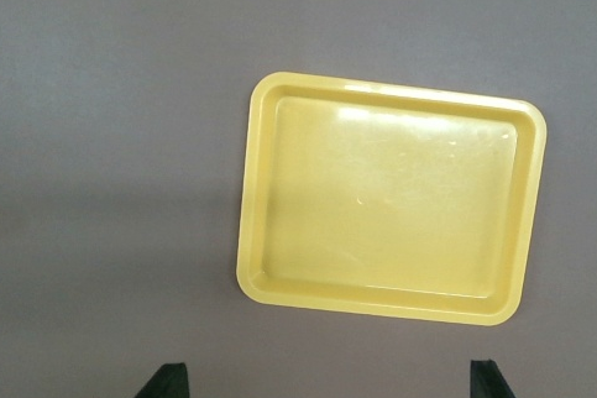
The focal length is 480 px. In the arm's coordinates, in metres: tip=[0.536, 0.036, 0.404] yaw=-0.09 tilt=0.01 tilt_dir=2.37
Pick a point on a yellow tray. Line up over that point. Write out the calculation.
Yellow tray: pixel (389, 194)
Spot straight below the gripper: (350, 207)
Offset right in the picture ~ 0.047 m
Offset up in the picture ~ 0.014 m
Picture right, in the arm's axes = (cos(yaw), sin(yaw)) = (cos(-0.09), sin(-0.09)) = (0.996, -0.090)
Picture up, in the arm's axes = (-sin(yaw), cos(yaw)) = (0.090, 0.996)
Move = offset right * picture right + offset up * picture up = 0.047 * (0.996, -0.090) + 0.014 * (0.090, 0.996) = (0.048, 0.010) m
Target = tip + move = (0.536, 0.036) + (0.048, 0.010) = (0.584, 0.046) m
Length of the move = sqrt(0.048**2 + 0.010**2) = 0.049 m
Lined up before the move (within 0.02 m)? 0.049 >= 0.02, so no
